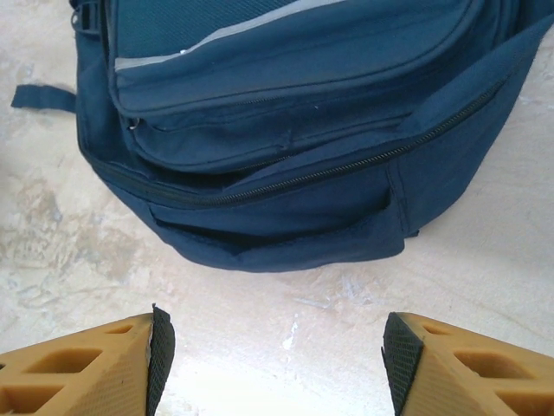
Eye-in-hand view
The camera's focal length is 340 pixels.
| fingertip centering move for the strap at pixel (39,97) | left by 26.0 cm, then up by 2.0 cm |
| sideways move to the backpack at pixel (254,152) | left by 1.5 cm |
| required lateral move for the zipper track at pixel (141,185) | left |
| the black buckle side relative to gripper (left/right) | left |
